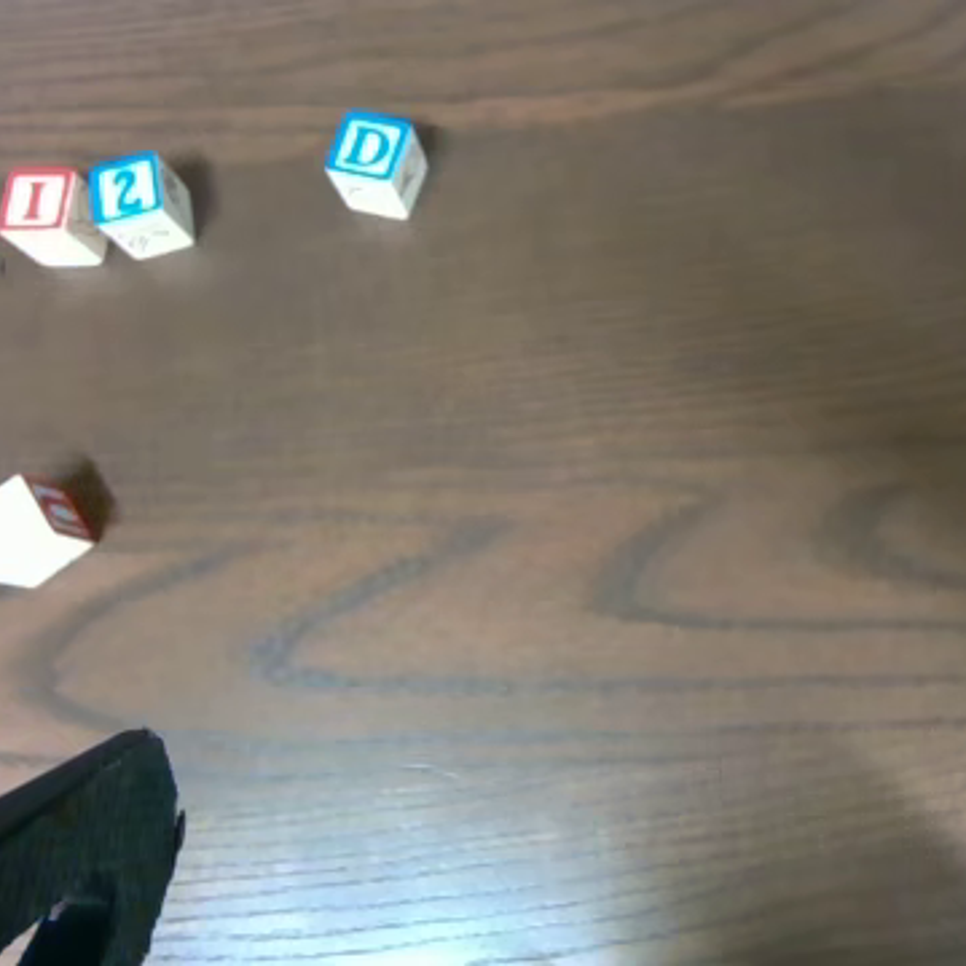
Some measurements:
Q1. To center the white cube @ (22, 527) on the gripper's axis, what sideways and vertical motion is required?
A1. left by 22.0 cm / down by 8.5 cm

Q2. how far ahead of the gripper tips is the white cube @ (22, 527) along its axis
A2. roughly 22.4 cm

